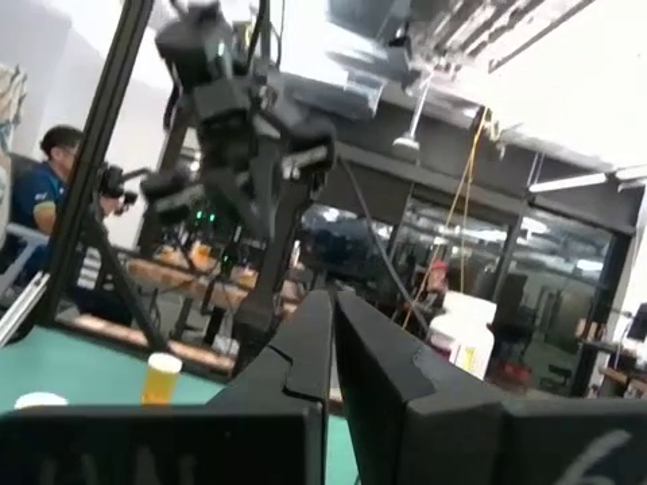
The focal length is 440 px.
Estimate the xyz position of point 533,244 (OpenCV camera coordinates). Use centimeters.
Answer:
(197.2, 1.9, 424.7)

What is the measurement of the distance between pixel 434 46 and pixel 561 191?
2.06 metres

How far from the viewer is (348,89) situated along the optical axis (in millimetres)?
3688

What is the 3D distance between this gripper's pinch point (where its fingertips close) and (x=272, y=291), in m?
0.62

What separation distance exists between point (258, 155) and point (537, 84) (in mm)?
3696

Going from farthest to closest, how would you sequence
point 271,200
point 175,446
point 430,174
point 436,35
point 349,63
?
point 430,174 > point 349,63 > point 436,35 > point 271,200 > point 175,446

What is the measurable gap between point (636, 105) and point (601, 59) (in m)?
0.67

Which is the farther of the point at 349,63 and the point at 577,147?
the point at 577,147

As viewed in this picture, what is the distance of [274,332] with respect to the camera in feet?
2.44

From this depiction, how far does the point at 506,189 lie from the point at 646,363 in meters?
1.85

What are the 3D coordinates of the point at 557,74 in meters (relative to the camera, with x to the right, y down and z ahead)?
(1.720, -1.238, 3.304)

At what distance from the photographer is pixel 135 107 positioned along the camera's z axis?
10.499ft

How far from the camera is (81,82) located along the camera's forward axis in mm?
3052

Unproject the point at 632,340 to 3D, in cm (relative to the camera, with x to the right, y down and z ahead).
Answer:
(270.1, 85.6, 396.5)

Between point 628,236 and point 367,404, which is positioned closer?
point 367,404

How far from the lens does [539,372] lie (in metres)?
4.21

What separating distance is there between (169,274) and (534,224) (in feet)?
12.38

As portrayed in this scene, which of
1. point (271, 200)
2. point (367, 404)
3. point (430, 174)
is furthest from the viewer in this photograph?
point (430, 174)

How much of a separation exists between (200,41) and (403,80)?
11.518ft

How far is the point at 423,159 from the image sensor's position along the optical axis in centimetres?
410.7

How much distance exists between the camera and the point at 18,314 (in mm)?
622

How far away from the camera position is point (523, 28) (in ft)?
9.50

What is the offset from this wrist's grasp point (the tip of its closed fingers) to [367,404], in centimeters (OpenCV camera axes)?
(0.3, 1.1, -3.2)

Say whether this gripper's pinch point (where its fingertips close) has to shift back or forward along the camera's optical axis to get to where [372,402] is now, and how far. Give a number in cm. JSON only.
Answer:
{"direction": "back", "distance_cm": 3.6}

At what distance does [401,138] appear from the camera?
13.464 feet

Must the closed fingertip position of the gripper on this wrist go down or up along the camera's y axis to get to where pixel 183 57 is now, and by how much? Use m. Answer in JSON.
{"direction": "up", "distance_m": 0.175}
